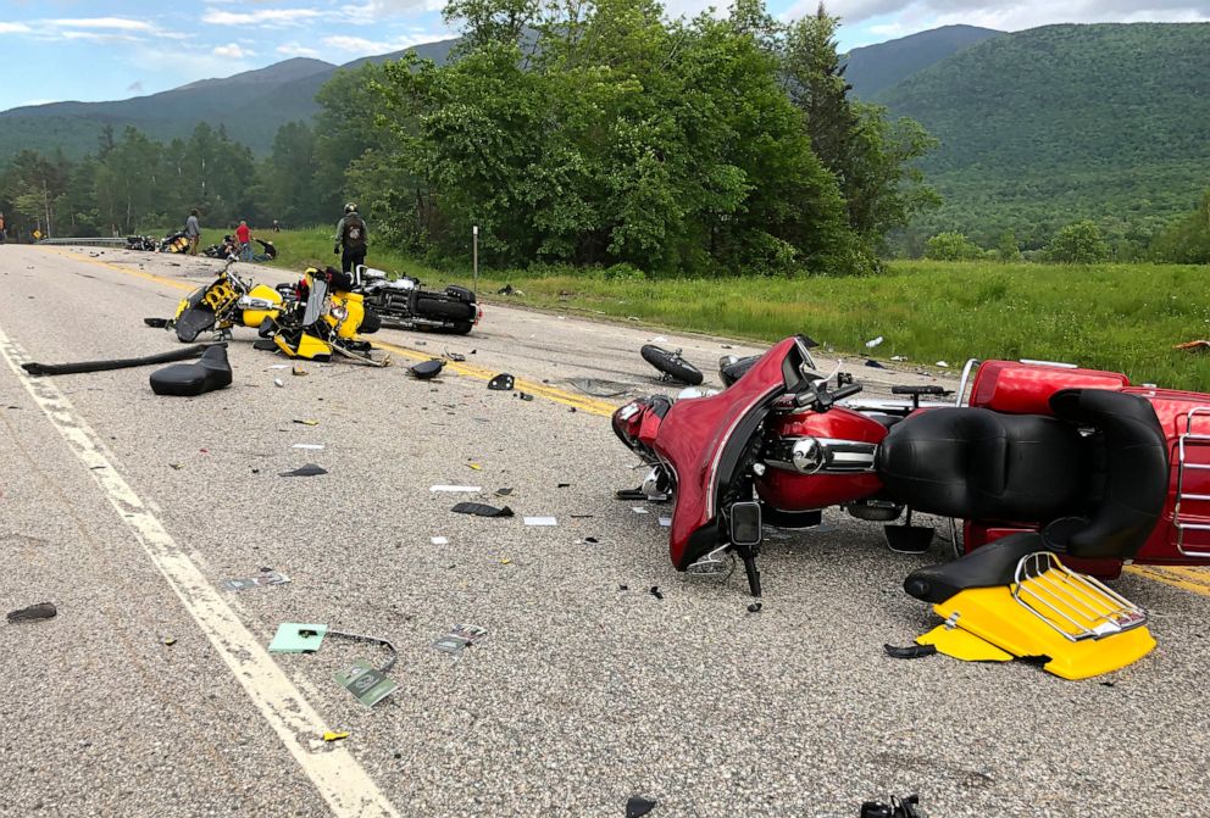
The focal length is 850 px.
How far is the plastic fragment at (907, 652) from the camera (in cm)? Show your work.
Edge pixels: (884, 651), (937, 652)
Actual span ~ 20.2 cm
Span in pixels = sqrt((937 - 884)**2 + (652 - 651)**2) = 53 px
Depth = focal length * actual span / span in pixels = 850 * 20.2 / 53 = 324.0 cm
